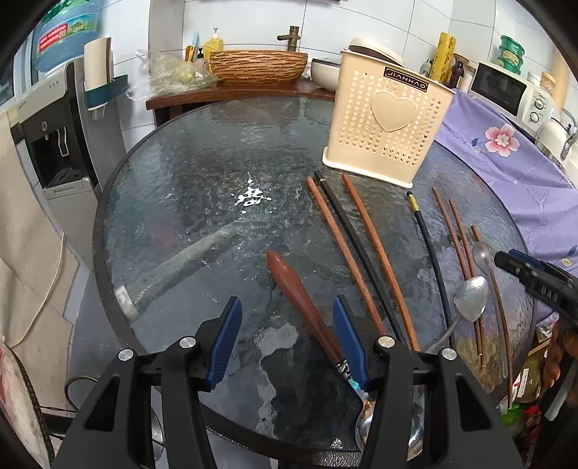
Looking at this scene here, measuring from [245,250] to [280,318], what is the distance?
6.4 centimetres

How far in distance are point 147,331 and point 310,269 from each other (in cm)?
13.3

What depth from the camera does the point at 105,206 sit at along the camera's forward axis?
195 mm

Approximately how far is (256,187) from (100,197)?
206mm

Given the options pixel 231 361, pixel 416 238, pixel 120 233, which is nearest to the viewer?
pixel 231 361

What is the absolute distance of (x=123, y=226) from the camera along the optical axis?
0.590 ft

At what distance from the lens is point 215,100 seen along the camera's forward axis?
0.609 meters

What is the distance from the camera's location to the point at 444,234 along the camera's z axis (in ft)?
0.727

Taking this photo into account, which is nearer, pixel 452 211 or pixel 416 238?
pixel 416 238

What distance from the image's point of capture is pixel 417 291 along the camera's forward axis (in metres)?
0.167

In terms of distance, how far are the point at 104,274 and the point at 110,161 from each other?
77.2 cm

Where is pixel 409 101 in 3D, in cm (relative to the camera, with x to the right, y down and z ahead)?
(13.7, -16.0, 18.6)

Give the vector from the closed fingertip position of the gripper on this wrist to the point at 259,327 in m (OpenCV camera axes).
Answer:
(-0.019, 0.021, 0.007)

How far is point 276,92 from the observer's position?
611 mm

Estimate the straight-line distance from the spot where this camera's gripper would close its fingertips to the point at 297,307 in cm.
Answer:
1.5

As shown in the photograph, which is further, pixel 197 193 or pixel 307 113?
pixel 307 113

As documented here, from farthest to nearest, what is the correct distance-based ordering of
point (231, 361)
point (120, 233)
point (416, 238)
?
point (416, 238), point (120, 233), point (231, 361)

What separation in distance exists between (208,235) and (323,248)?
3.94 inches

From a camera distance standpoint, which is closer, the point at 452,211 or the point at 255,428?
the point at 255,428

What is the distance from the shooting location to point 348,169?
0.275m

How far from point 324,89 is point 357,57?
2.203 ft

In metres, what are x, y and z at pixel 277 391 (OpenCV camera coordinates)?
(-0.006, 0.089, 0.111)

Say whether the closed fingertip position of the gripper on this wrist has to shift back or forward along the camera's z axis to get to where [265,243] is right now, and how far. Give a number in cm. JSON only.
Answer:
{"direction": "forward", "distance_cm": 5.5}

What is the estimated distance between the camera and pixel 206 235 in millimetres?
184

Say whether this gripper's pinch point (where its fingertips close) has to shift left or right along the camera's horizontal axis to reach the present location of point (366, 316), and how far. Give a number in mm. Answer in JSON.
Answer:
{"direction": "right", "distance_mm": 57}

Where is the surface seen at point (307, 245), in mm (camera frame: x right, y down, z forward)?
(16, 2, 189)

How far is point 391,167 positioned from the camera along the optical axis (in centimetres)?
26.0
